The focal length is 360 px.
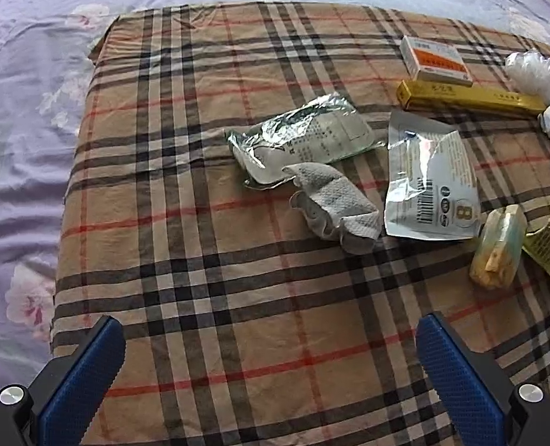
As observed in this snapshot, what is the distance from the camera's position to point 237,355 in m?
0.158

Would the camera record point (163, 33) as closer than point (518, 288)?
No

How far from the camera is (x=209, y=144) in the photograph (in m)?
0.206

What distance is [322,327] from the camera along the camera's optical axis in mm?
167

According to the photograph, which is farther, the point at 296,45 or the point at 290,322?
the point at 296,45

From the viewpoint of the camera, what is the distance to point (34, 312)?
0.356 meters

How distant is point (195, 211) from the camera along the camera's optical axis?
0.187 metres

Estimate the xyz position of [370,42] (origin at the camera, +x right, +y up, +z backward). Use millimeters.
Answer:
(81, 151, -270)

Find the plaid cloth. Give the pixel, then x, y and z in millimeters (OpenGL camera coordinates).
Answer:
(274, 387), at (0, -75, -152)

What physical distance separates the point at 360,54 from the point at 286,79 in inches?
2.84

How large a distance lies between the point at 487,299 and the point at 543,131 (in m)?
0.183

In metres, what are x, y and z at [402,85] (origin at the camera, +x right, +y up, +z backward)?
(0.091, 0.098, -0.233)

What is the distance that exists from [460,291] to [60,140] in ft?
1.772

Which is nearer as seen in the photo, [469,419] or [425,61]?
[469,419]

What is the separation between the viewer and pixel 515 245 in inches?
6.66

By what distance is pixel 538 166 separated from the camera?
22.8 cm

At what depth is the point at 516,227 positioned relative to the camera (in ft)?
0.568

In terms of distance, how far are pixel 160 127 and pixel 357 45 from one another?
17.2 cm
